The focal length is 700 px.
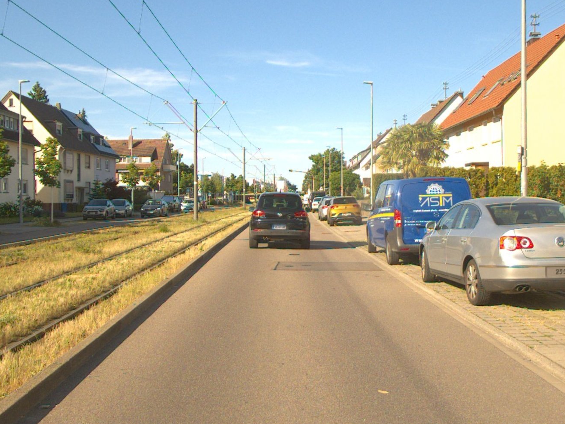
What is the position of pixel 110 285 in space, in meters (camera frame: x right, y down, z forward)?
(-2.95, 1.20, 12.03)

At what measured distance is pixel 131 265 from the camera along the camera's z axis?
49.1 ft

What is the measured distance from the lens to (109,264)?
15.0 m

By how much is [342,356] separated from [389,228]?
9.38 meters

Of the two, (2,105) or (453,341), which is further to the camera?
(2,105)

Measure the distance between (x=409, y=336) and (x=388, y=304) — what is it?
89.6 inches

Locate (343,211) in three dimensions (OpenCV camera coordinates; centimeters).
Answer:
(328, -2, 3759)

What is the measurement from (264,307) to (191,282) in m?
3.08

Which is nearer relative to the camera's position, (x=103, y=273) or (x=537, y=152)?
(x=103, y=273)

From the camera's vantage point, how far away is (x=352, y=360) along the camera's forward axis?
6702 millimetres

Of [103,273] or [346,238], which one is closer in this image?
[103,273]

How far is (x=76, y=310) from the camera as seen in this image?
964cm

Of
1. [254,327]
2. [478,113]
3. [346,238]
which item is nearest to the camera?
[254,327]

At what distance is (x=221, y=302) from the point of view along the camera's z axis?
10154 mm

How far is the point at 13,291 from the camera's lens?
11569 mm

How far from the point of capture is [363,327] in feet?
26.9

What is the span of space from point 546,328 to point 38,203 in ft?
183

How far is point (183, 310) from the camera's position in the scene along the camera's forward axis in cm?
930

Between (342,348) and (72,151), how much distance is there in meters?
70.6

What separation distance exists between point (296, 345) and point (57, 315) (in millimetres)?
3531

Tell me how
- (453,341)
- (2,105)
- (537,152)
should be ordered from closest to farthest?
(453,341), (537,152), (2,105)

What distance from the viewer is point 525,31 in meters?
17.0

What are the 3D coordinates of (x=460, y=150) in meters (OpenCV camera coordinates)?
(12.12, -4.02, 47.13)
